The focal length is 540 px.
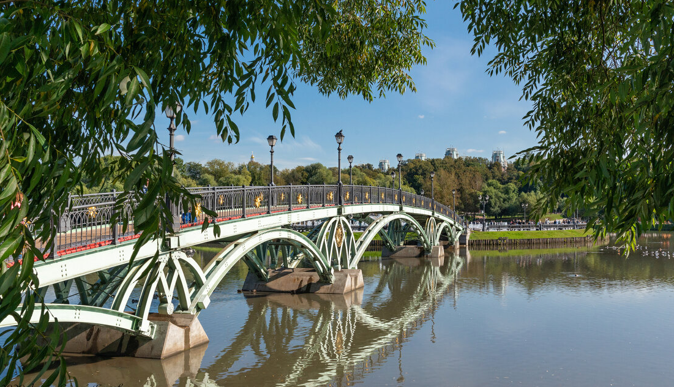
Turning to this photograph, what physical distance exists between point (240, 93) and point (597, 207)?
2978 millimetres

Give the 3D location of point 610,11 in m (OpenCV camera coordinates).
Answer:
(3.14, -2.09, 6.28)

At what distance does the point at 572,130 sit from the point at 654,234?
75626mm

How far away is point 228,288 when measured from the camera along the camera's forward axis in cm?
2683

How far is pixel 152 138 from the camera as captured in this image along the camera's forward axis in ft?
9.41

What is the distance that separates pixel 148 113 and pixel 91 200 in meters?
10.5

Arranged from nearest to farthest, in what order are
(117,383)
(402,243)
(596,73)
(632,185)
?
(632,185)
(596,73)
(117,383)
(402,243)

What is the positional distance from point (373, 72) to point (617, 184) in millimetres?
6696

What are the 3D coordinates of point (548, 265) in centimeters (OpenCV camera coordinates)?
(1487, 507, 3829)

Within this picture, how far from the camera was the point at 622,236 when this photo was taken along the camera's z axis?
15.7ft

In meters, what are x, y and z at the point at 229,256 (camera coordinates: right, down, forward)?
(-3.34, 1.97, 16.91)

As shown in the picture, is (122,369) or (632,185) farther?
(122,369)

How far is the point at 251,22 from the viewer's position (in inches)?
161

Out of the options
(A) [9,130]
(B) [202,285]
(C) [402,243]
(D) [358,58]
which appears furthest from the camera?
(C) [402,243]

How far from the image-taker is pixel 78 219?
11.3 metres

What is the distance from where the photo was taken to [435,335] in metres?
18.0

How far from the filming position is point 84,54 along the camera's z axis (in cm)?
269

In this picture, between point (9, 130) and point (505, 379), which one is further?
point (505, 379)

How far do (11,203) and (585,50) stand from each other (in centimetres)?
679

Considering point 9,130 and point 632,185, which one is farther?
point 632,185

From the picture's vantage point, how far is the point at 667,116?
402 centimetres

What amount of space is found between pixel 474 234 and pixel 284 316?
3953cm

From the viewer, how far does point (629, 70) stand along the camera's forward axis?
13.7 ft
